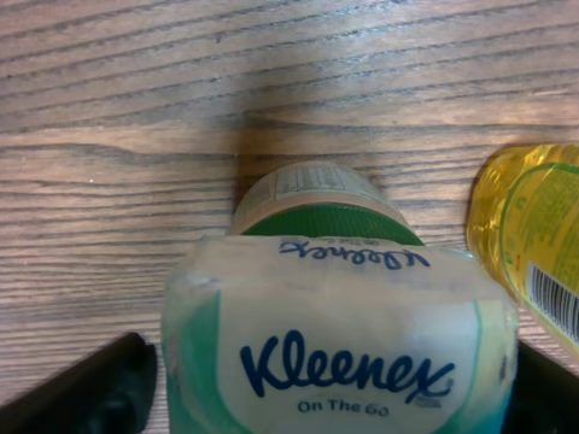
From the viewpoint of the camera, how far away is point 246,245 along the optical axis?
6.9 cm

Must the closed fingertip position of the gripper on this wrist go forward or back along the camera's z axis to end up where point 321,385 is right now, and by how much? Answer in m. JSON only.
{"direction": "back", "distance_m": 0.035}

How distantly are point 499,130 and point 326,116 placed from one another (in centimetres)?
6.9

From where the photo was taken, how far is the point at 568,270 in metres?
0.104

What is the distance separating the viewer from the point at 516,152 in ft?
0.475

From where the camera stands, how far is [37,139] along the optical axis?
6.02 inches

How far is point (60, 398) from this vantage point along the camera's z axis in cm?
6.6

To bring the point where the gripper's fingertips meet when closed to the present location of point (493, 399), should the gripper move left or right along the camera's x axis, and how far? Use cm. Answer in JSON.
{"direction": "right", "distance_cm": 2.9}

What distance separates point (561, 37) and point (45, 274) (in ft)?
0.743

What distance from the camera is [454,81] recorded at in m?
0.145

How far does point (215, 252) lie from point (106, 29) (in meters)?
0.115

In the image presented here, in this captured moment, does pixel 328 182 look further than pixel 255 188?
No

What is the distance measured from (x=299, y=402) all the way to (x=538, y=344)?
0.572 ft

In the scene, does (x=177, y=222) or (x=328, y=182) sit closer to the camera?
(x=328, y=182)

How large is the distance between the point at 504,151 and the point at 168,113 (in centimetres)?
13.3

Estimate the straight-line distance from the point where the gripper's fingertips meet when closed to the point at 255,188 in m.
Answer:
0.072

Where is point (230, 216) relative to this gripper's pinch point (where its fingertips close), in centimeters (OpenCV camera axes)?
(-2.8, -3.4, 6.7)

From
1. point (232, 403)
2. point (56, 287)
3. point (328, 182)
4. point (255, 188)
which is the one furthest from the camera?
point (56, 287)

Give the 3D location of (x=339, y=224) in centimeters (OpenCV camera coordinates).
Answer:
(1.2, 0.2, 9.1)

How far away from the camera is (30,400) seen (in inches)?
2.55

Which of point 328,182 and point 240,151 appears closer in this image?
point 328,182

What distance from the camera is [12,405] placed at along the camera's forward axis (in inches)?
2.51

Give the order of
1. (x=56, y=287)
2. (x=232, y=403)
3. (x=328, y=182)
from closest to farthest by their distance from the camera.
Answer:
(x=232, y=403), (x=328, y=182), (x=56, y=287)

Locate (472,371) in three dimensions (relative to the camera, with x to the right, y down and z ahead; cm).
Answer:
(2.8, 2.4, 5.9)

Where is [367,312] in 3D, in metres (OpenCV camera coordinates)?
(0.012, 0.015, 0.059)

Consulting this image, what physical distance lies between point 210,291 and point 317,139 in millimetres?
103

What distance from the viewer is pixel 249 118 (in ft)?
0.492
